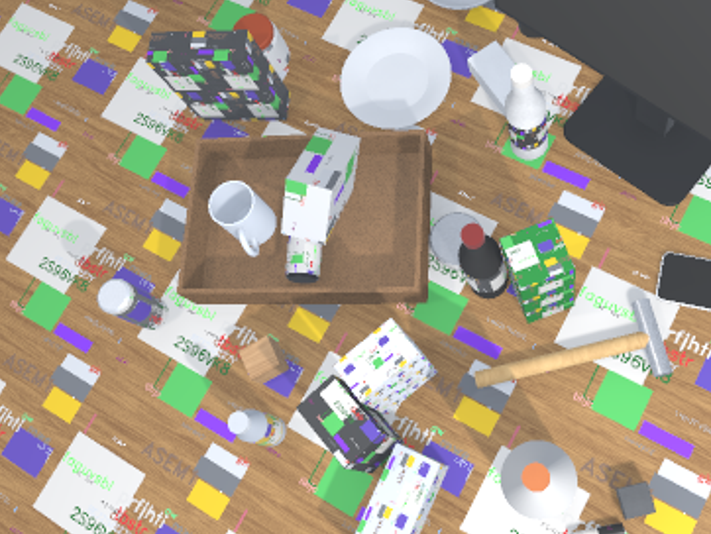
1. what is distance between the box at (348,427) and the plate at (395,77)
~62 centimetres
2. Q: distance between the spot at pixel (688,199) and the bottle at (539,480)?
~57 centimetres
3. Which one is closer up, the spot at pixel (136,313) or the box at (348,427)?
the box at (348,427)
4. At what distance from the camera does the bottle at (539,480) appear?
~89 centimetres
